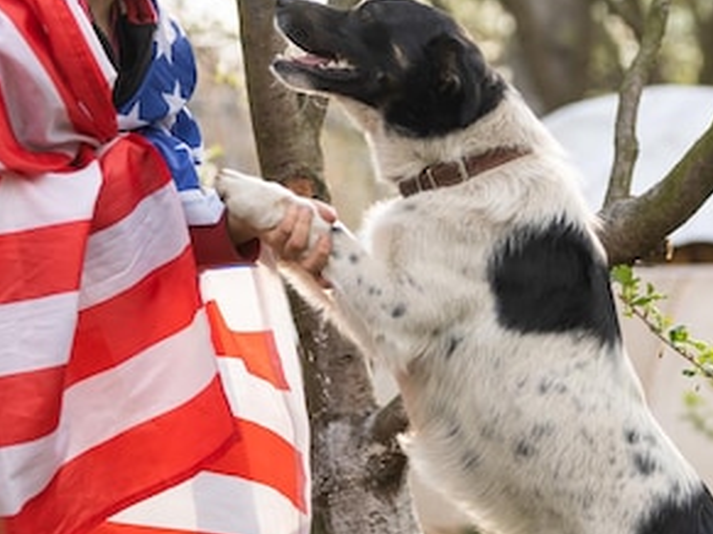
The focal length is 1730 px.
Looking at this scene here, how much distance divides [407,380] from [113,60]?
0.76 meters

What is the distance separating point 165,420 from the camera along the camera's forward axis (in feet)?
8.73

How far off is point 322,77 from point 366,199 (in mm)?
4912

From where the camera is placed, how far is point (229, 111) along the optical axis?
824 cm

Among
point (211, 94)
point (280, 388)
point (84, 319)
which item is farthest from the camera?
point (211, 94)

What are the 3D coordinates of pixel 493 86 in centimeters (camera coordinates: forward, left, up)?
(315, -25, 33)

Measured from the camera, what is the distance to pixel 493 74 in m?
3.18

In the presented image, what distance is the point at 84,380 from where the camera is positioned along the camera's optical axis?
2619 mm

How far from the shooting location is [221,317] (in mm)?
3084

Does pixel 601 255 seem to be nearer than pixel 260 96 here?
Yes

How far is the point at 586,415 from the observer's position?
9.57ft

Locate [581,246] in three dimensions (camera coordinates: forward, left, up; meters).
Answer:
(3.01, -0.39, 0.04)

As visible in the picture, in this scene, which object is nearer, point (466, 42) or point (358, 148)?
point (466, 42)

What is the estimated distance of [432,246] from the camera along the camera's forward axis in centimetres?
299

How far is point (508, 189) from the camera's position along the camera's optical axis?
3024mm

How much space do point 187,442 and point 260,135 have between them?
1.15 meters

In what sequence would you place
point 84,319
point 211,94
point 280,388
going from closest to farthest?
point 84,319
point 280,388
point 211,94

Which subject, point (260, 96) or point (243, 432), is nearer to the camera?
point (243, 432)

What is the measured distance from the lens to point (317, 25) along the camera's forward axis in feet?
10.5

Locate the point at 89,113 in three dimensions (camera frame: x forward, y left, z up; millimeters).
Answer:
(2629, 405, 232)

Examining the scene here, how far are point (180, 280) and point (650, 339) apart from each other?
4.98m

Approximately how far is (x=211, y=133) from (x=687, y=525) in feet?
18.3

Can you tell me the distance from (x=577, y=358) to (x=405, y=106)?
0.56 meters
